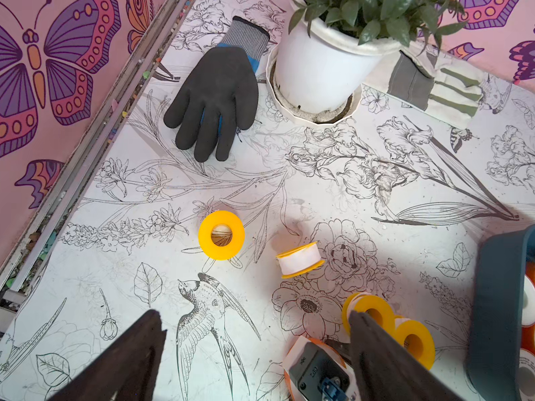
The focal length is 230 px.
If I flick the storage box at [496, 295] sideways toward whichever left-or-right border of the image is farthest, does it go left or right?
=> left
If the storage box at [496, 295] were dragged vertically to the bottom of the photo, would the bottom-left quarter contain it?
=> no
